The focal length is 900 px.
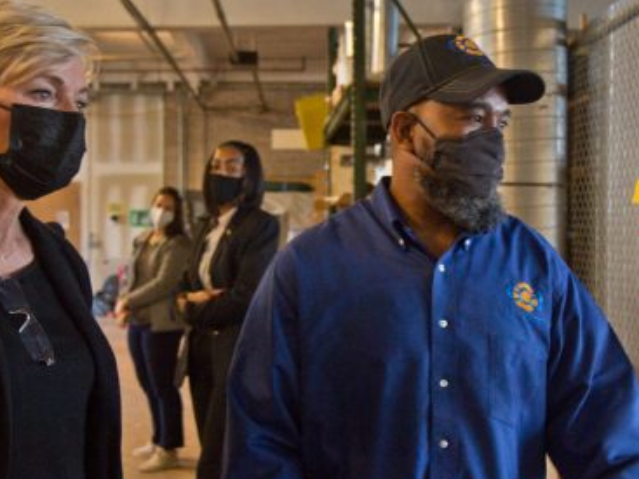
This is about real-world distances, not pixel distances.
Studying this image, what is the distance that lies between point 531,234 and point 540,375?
0.27 meters

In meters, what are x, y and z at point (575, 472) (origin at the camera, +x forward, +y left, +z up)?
(1.50, -0.43, -0.39)

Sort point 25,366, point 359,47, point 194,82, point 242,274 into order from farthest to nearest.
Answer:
point 194,82 > point 359,47 > point 242,274 > point 25,366

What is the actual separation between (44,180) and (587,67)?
316 centimetres

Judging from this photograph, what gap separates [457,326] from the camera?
1453 mm

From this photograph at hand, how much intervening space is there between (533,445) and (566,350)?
17 cm

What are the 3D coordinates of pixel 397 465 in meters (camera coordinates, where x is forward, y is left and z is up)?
(1.41, -0.12, -0.36)

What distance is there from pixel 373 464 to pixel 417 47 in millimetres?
748

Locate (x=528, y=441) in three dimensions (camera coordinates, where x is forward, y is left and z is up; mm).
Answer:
(1490, -350, -338)

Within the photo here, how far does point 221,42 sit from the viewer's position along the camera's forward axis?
44.3 feet

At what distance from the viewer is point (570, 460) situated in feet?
4.95

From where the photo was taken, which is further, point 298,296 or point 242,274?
point 242,274

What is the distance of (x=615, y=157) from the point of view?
12.4ft

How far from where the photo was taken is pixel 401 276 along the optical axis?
150 cm

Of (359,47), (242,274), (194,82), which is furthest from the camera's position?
(194,82)

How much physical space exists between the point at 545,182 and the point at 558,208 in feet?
0.46

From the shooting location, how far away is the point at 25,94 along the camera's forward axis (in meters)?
1.50

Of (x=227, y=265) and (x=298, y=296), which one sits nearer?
(x=298, y=296)

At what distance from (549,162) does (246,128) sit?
11913 mm

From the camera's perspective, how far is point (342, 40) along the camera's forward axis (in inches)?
277

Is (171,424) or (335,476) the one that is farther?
(171,424)

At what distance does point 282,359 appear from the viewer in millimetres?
1479

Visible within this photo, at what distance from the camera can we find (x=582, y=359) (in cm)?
152
